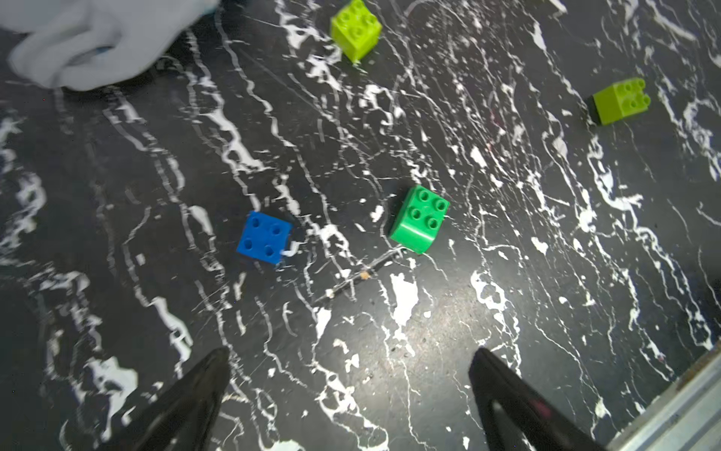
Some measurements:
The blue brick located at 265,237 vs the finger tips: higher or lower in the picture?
higher
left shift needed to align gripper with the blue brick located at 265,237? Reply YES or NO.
YES
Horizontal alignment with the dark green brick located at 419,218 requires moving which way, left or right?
right
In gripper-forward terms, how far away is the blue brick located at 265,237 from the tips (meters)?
0.106 meters
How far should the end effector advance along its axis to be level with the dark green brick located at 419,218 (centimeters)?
12.4 centimeters
